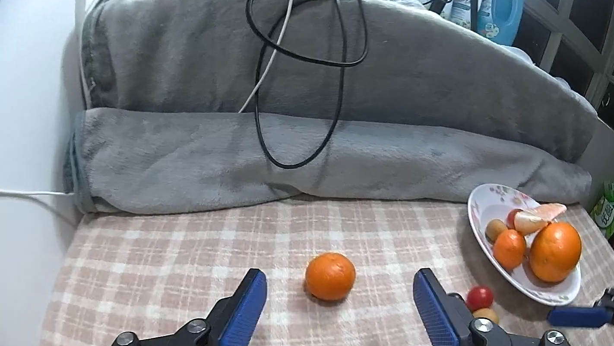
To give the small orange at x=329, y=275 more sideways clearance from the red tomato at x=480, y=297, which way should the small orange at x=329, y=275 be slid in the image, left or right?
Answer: left
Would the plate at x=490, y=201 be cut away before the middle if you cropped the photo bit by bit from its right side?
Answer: yes
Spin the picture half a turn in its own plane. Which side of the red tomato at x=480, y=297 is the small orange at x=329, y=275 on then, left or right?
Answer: right
